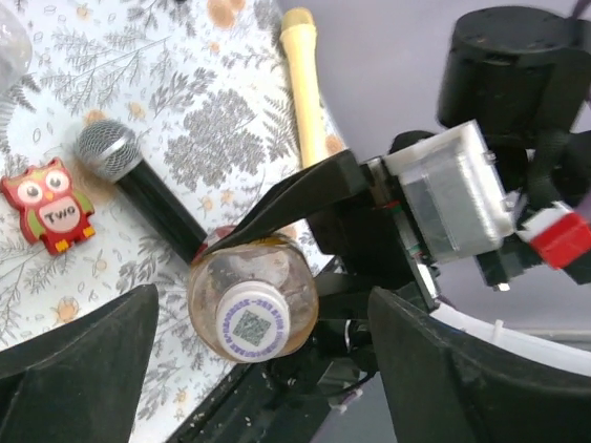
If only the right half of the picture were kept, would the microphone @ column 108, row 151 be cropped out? yes
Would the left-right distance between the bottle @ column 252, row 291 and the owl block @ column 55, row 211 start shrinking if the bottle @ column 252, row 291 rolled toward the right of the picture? no
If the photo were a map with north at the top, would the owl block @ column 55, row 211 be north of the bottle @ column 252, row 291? yes
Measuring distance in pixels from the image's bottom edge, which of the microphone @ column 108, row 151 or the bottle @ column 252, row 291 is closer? the bottle
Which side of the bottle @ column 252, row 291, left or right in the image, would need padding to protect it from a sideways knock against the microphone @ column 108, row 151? left
